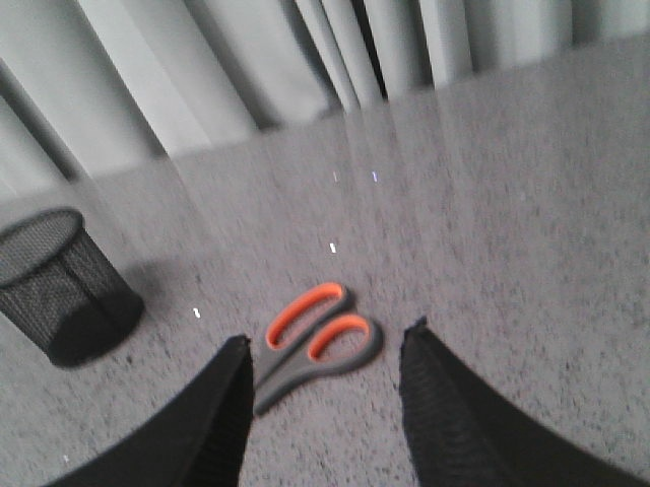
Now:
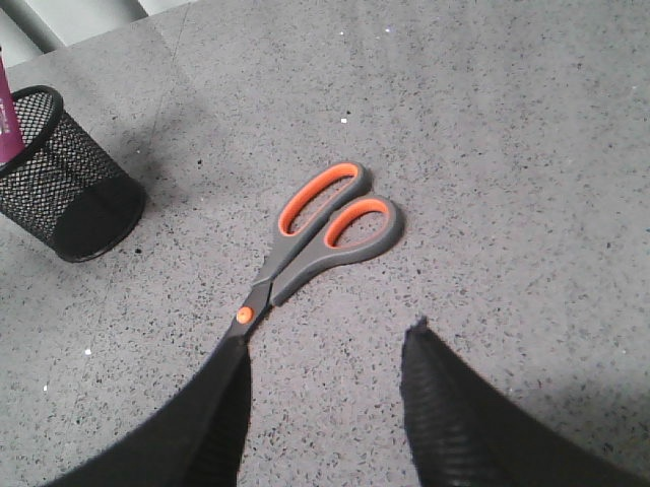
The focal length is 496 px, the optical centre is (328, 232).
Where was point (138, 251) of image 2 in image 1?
[129, 359]
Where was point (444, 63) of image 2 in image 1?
[422, 204]
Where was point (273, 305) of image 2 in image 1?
[254, 415]
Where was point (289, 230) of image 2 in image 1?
[276, 343]
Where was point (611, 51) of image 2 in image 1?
[564, 200]
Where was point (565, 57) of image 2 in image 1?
[524, 204]
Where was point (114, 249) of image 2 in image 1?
[105, 356]
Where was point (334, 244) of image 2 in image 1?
[317, 356]
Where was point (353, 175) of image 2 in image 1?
[337, 293]
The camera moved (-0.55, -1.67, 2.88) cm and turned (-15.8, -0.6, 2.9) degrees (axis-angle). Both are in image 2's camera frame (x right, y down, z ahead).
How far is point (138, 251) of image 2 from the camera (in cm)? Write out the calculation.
Same point in image 1: (129, 359)
Lens distortion: small
Corrected for the turn = (129, 359) rotated by (15.8, 0.6, -2.9) degrees = (145, 229)
Shift in y = 229 - 251 = -22 px
Pixels from centre = 229 - 232 = -3 px
Depth = (focal length · move down - pixels from centre · move ahead) / shift = (496 · (-1.67) - (-3) · 2.88) / (-22) = (-828.32 - (-8.64)) / (-22) = -819.68 / (-22) = 37.3 cm
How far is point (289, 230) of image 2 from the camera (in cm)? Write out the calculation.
Same point in image 1: (276, 343)
Lens distortion: small
Corrected for the turn = (276, 343) rotated by (15.8, 0.6, -2.9) degrees = (285, 207)
Shift in y = 207 - 230 = -23 px
Pixels from centre = 207 - 232 = -25 px
Depth = (focal length · move down - pixels from centre · move ahead) / shift = (496 · (-1.67) - (-25) · 2.88) / (-23) = (-828.32 - (-72)) / (-23) = -756.32 / (-23) = 32.9 cm
